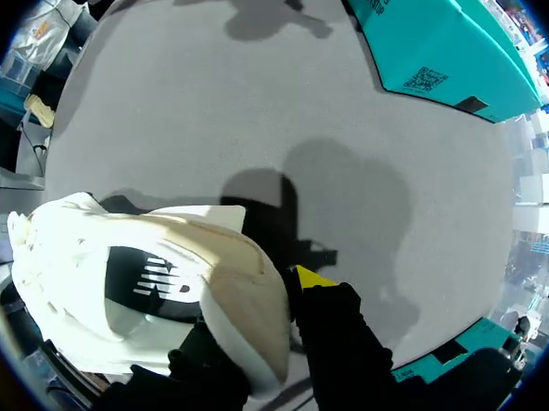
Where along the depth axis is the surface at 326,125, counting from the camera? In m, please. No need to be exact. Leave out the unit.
0.17
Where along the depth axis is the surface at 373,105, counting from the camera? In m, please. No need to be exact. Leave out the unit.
0.17
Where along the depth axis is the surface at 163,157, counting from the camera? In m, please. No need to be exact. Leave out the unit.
0.18
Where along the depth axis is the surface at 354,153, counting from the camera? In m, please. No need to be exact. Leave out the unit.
0.17
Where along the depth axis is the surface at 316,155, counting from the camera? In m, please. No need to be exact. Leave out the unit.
0.17
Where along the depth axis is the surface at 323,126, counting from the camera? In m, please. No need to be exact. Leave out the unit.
0.17
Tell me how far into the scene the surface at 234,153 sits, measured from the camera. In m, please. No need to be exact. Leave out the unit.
0.18
